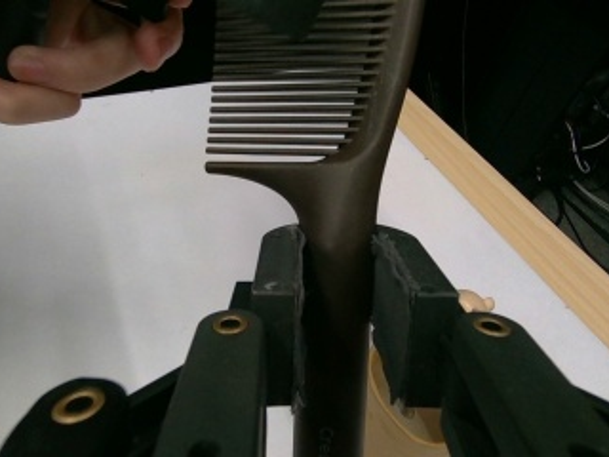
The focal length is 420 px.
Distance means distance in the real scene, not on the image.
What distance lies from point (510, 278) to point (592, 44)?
1.04m

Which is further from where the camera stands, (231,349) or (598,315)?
(598,315)

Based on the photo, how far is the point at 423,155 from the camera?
49.3 centimetres

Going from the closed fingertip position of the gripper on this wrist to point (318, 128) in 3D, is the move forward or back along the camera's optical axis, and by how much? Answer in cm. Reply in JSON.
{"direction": "back", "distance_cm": 2.7}

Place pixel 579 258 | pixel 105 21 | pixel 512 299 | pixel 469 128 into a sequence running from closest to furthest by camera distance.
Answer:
pixel 105 21 → pixel 512 299 → pixel 579 258 → pixel 469 128

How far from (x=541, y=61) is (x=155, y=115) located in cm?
116.7

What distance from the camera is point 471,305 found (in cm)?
21.5

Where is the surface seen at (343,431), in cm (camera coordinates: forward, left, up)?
(8.8, -0.8, -4.3)

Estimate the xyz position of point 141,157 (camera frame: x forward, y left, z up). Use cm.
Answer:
(40.0, 15.9, 7.0)

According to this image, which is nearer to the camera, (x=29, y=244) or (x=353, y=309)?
(x=353, y=309)

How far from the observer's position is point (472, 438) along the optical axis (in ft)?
0.20

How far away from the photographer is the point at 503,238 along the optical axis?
0.40 meters

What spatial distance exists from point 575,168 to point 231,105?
1.69 metres

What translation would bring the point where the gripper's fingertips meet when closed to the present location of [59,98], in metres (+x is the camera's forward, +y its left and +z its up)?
(0.061, 0.111, 0.062)

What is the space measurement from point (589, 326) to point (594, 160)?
1.36 meters

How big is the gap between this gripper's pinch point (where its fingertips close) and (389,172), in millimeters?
340

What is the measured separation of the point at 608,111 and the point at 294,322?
1726mm

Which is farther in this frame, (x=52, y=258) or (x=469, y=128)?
(x=469, y=128)

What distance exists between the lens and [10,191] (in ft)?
1.15

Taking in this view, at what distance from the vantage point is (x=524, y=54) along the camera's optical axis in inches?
47.53

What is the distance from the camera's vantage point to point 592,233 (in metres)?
1.49

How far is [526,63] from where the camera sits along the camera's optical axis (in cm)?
121.1

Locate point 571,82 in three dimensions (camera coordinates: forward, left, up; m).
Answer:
(1.141, -0.731, 0.399)

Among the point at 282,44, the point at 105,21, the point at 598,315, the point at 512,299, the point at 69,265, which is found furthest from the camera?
the point at 598,315

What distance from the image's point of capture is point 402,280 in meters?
0.08

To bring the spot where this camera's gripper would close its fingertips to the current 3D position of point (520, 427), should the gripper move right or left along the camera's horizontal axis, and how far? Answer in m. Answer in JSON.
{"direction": "right", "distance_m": 0.019}

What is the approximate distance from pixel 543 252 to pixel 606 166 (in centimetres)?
146.3
